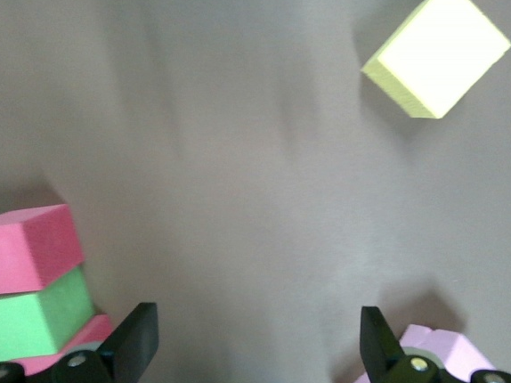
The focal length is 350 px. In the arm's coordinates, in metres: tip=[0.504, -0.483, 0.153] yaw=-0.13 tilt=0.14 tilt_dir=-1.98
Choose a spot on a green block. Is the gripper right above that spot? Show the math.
Green block: pixel (36, 323)
Spot straight below the gripper: (276, 222)
Offset right in the picture ≈ -0.205 m
Offset up in the picture ≈ -0.072 m
Picture right, in the arm's axes = (cos(yaw), sin(yaw)) = (cos(-0.13), sin(-0.13)) = (0.992, -0.130)
Picture up, in the arm's axes = (-sin(yaw), cos(yaw)) = (0.130, 0.992)
Move = offset right * picture right + offset up * picture up = -0.205 * (0.992, -0.130) + (-0.072) * (0.130, 0.992) = (-0.213, -0.045) m
Goal = tip + move = (0.504, -0.483) + (-0.213, -0.045) = (0.291, -0.528) m
Distance to move = sqrt((-0.213)^2 + (-0.045)^2) = 0.218 m
Lined up (within 0.02 m)? 0.218 >= 0.02, so no
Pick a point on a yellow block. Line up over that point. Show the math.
Yellow block: pixel (445, 46)
Spot straight below the gripper: (276, 222)
Offset right in the picture ≈ 0.116 m
Offset up in the picture ≈ 0.137 m
Picture right, in the arm's axes = (cos(yaw), sin(yaw)) = (cos(-0.13), sin(-0.13)) = (0.992, -0.130)
Picture up, in the arm's axes = (-sin(yaw), cos(yaw)) = (0.130, 0.992)
Move = offset right * picture right + offset up * picture up = 0.116 * (0.992, -0.130) + 0.137 * (0.130, 0.992) = (0.133, 0.121) m
Goal = tip + move = (0.504, -0.483) + (0.133, 0.121) = (0.637, -0.362) m
Distance to move = sqrt(0.133^2 + 0.121^2) = 0.180 m
Lined up before the move (within 0.02 m)? 0.180 >= 0.02, so no
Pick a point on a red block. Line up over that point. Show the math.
Red block: pixel (36, 240)
Spot straight below the gripper: (276, 222)
Offset right in the picture ≈ -0.199 m
Offset up in the picture ≈ -0.001 m
Picture right, in the arm's axes = (cos(yaw), sin(yaw)) = (cos(-0.13), sin(-0.13)) = (0.992, -0.130)
Picture up, in the arm's axes = (-sin(yaw), cos(yaw)) = (0.130, 0.992)
Move = offset right * picture right + offset up * picture up = -0.199 * (0.992, -0.130) + (-0.001) * (0.130, 0.992) = (-0.198, 0.025) m
Goal = tip + move = (0.504, -0.483) + (-0.198, 0.025) = (0.306, -0.458) m
Distance to move = sqrt((-0.198)^2 + 0.025^2) = 0.200 m
Lined up before the move (within 0.02 m)? 0.200 >= 0.02, so no
